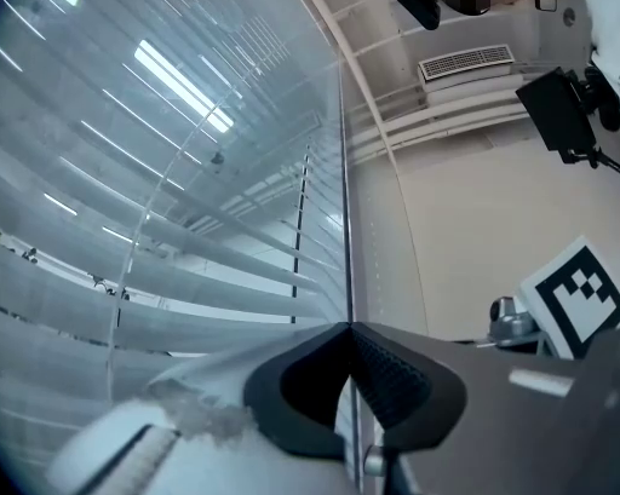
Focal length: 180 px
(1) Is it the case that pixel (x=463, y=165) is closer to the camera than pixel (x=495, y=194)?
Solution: No.
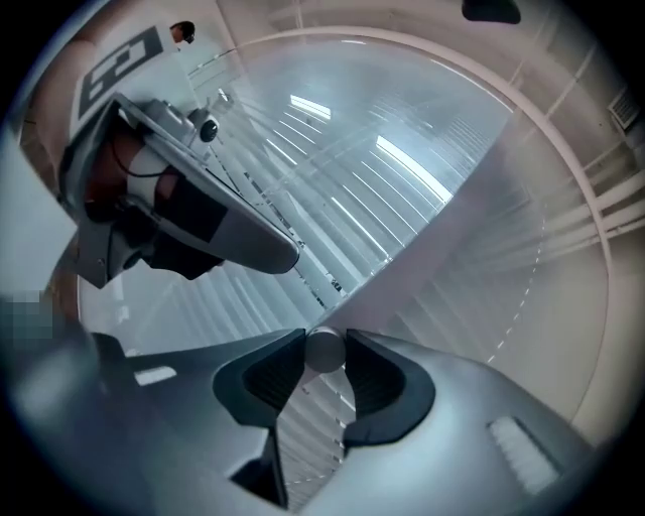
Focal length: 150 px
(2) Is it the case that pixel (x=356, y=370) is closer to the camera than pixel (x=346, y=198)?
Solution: Yes.
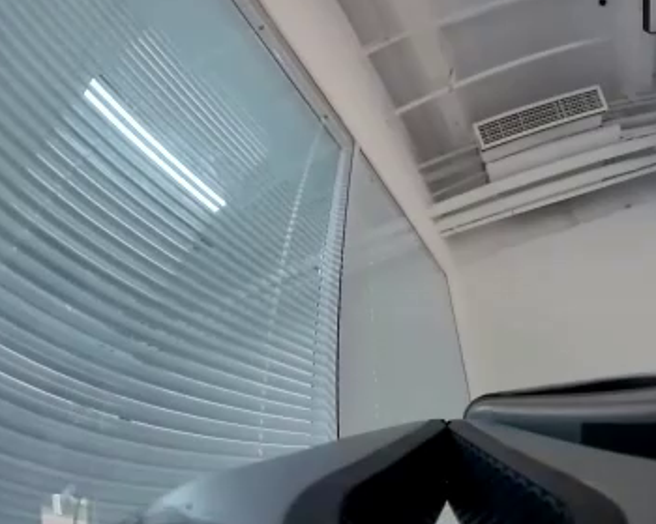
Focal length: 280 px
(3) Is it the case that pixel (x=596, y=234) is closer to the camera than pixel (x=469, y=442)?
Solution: No.
